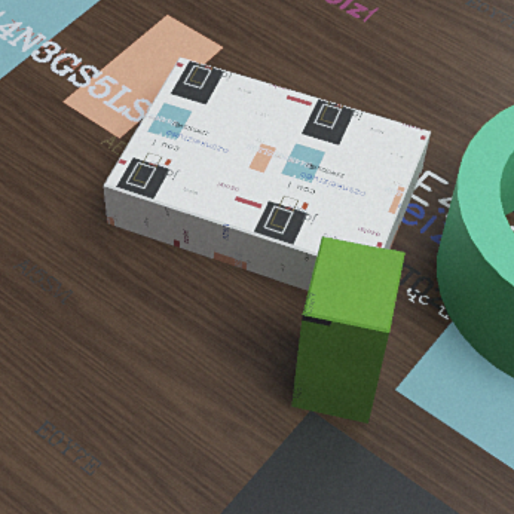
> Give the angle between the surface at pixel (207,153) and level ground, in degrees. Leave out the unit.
0
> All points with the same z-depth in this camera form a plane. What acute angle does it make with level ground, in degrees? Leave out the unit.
36
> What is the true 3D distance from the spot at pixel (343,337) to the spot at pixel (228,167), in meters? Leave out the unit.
0.103
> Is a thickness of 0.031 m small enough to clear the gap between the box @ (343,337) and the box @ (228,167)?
no
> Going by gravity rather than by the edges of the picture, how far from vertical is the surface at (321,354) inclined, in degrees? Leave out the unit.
0
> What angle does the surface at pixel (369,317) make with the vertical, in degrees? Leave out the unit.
89
